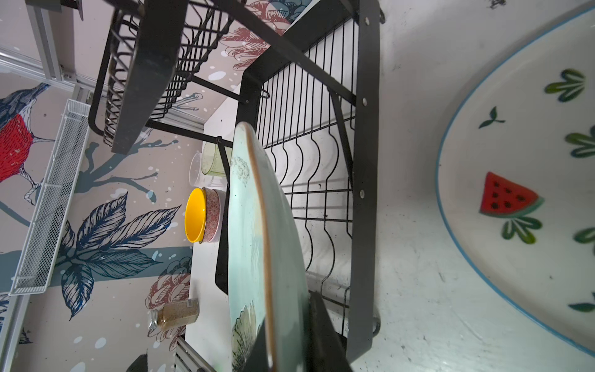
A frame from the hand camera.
farther from viewpoint the surface at column 464, row 351 vs the surface at column 416, row 18:
the surface at column 416, row 18
farther from viewpoint the surface at column 191, row 206 vs the surface at column 491, row 197:
the surface at column 191, row 206
the surface at column 163, row 280 depth (from camera):
0.699 m
depth reading for the surface at column 304, row 115:
0.351 m
dist the surface at column 304, row 115 to the surface at column 191, row 206:
0.325 m
Distance (the surface at column 416, row 18, the surface at column 146, row 51):
0.299 m
distance camera to the surface at column 146, row 51:
0.100 m
